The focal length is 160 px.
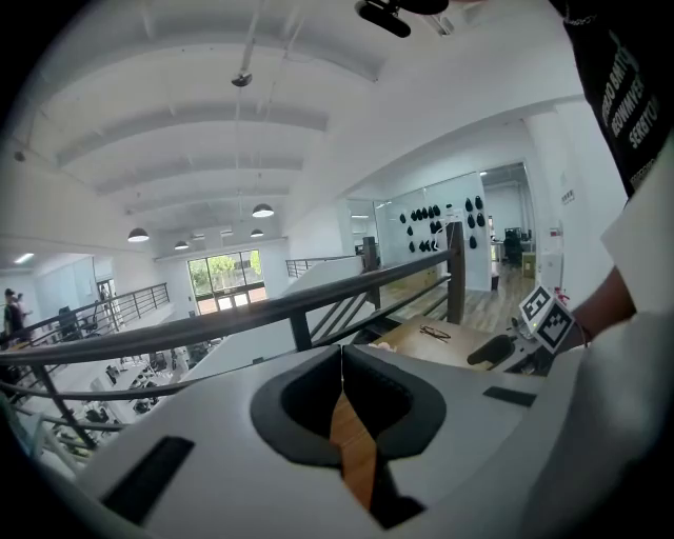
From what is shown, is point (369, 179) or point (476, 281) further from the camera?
point (476, 281)

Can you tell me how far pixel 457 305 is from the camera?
1432 mm

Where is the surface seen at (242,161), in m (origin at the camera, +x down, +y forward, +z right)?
(-2.640, 3.133, -2.353)

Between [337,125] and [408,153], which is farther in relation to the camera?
[337,125]

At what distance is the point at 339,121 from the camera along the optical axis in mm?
2301

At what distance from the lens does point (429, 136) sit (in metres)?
1.294

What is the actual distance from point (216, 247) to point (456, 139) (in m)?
6.654

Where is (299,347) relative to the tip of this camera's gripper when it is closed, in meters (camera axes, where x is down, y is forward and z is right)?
(0.255, 0.460, -0.158)

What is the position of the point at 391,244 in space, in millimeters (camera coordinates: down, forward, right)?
(-682, 4396, 1511)

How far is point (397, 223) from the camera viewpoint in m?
4.065

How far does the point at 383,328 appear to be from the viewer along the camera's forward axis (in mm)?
2348

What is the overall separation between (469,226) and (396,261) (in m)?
2.106

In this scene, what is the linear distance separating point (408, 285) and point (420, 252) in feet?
3.008

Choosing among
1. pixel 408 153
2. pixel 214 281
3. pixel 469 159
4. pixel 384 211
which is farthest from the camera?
pixel 214 281

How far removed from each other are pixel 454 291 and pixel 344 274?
1.512 metres

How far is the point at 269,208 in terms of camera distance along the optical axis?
3.384 metres

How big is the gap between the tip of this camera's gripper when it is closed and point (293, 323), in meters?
0.504

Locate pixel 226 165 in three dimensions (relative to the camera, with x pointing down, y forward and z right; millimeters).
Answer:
(-2462, 2948, -2662)

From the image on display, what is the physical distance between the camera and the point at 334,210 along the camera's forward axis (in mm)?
3474

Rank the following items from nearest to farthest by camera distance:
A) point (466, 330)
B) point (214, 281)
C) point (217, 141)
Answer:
point (466, 330) < point (217, 141) < point (214, 281)

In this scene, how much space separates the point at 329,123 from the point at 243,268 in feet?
17.544

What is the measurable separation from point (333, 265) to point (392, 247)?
266.7cm

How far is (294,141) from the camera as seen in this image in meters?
2.990

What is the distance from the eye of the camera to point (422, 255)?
365.8 centimetres

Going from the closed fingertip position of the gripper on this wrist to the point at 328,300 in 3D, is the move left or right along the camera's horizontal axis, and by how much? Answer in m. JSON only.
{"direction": "left", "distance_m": 0.048}

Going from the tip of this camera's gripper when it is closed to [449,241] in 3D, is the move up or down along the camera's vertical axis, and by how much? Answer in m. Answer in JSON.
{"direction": "up", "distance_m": 0.328}

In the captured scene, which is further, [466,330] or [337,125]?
[337,125]
